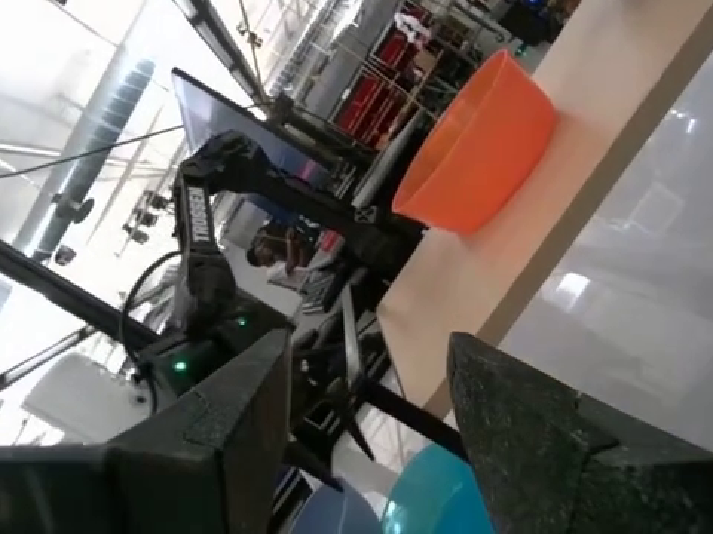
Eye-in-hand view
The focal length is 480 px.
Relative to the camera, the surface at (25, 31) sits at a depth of 286.4 cm.
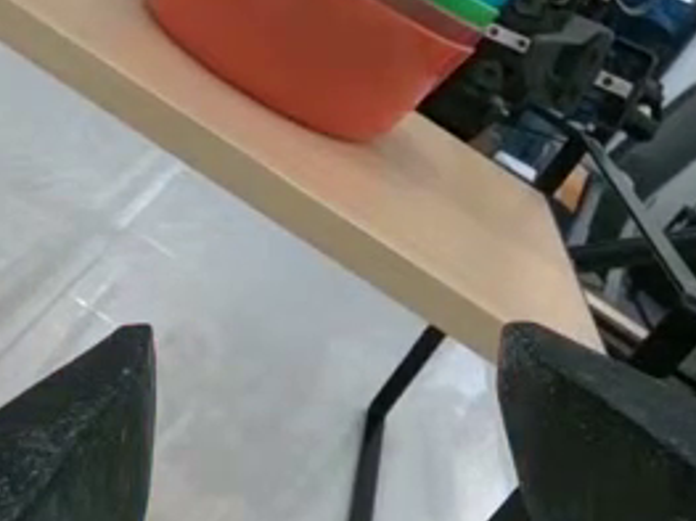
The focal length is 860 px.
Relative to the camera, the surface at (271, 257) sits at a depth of 56.4 cm.
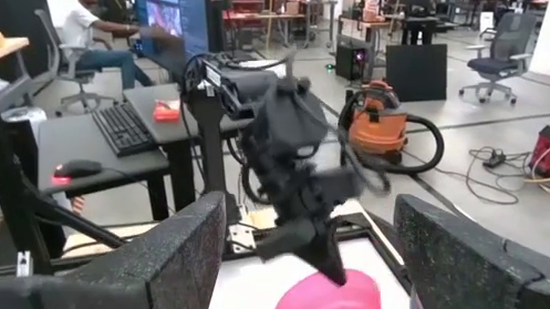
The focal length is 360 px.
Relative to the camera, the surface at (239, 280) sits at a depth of 77.0 cm.
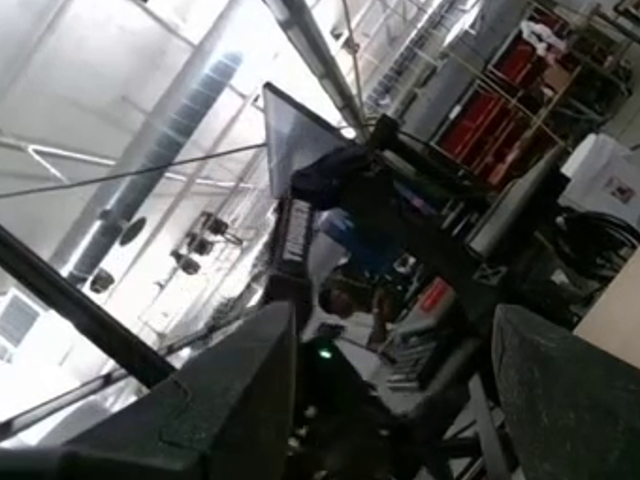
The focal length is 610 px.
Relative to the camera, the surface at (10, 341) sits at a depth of 398.7 cm.
